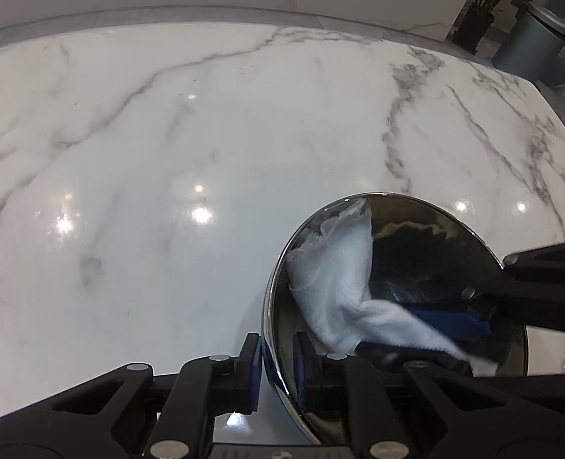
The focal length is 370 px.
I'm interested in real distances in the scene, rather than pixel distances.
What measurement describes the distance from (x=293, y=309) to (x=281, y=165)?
0.128m

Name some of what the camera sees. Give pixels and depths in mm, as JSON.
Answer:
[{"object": "shiny steel bowl", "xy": [417, 240], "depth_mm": 184}, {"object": "white cloth", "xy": [337, 280], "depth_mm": 163}, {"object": "white marble table", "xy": [121, 160], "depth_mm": 236}, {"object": "grey bin", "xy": [532, 44], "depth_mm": 1235}]

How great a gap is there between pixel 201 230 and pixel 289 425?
123 millimetres

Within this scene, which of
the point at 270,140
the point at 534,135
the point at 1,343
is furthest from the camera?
the point at 534,135

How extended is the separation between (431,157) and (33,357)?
0.331 m

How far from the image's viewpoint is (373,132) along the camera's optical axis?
30.6 centimetres

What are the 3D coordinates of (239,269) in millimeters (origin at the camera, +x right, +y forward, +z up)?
(-25, 213, -23)

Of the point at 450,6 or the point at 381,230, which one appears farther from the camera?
the point at 450,6

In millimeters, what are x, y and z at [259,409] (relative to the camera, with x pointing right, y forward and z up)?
(-12, 174, -91)

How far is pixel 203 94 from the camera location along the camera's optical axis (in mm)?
286

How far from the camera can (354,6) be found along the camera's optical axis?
122.4 cm

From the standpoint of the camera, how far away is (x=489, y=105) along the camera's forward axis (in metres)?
0.400

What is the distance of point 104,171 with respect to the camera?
0.748ft

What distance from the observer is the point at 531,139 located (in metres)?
0.390

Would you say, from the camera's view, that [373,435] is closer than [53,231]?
Yes

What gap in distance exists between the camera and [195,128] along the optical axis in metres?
0.264

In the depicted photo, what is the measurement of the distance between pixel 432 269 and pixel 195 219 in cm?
14.1

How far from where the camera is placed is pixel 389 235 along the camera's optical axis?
183 millimetres
